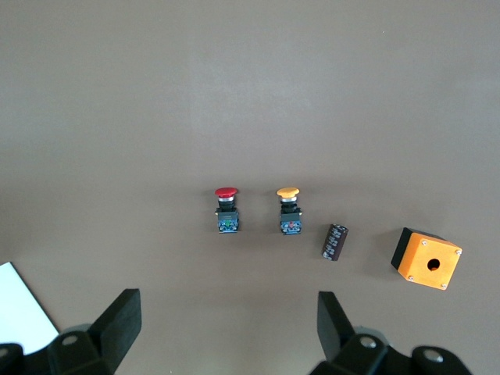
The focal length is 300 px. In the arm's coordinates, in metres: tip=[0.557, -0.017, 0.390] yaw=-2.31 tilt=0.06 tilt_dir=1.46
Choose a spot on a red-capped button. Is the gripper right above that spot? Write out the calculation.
Red-capped button: pixel (224, 191)
Where the gripper would land: (253, 189)
Gap right in the picture ≈ -0.050 m
Gap up in the picture ≈ -0.001 m
Picture right, in the arm's axes = (cos(yaw), sin(yaw)) = (cos(-2.31), sin(-2.31)) = (-0.674, -0.739)
Picture up, in the arm's axes = (-sin(yaw), cos(yaw)) = (0.739, -0.674)
Move = gap right · picture right + gap up · picture up = -0.050 · (-0.674, -0.739) + (-0.001) · (0.739, -0.674) = (0.033, 0.038) m
New position = tip + move = (0.557, -0.017) + (0.033, 0.038) = (0.590, 0.021) m
Length of the move = √(0.033² + 0.038²) = 0.050 m
Lined up (within 0.02 m)? 0.050 ≥ 0.02, so no
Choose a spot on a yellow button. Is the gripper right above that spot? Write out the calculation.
Yellow button: pixel (287, 191)
Where the gripper would land: (253, 189)
Gap right in the picture ≈ 0.059 m
Gap up in the picture ≈ -0.001 m
Picture right, in the arm's axes = (cos(yaw), sin(yaw)) = (cos(-2.31), sin(-2.31)) = (-0.674, -0.739)
Picture up, in the arm's axes = (-sin(yaw), cos(yaw)) = (0.739, -0.674)
Move = gap right · picture right + gap up · picture up = 0.059 · (-0.674, -0.739) + (-0.001) · (0.739, -0.674) = (-0.041, -0.043) m
New position = tip + move = (0.557, -0.017) + (-0.041, -0.043) = (0.516, -0.060) m
Length of the move = √((-0.041)² + (-0.043)²) = 0.059 m
Lined up (within 0.02 m)? 0.059 ≥ 0.02, so no
